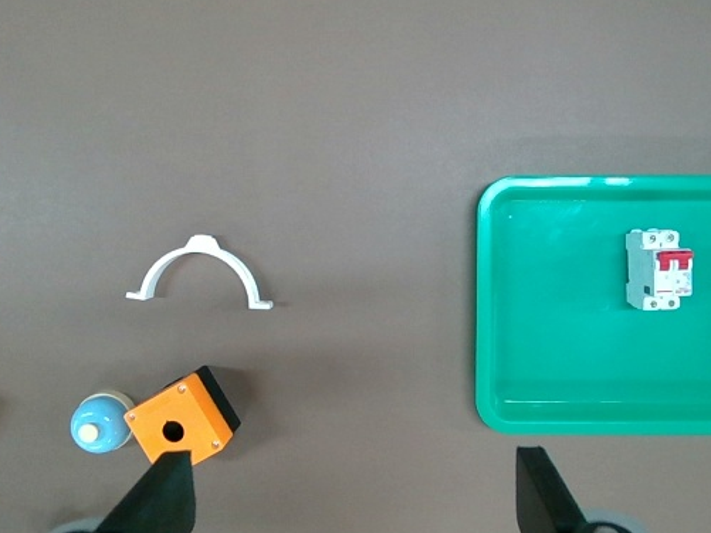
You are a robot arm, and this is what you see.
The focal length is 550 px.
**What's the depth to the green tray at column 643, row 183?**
About 0.525 m

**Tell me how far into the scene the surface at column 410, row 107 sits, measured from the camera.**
About 0.564 m

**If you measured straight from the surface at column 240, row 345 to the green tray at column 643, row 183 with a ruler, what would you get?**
About 0.449 m

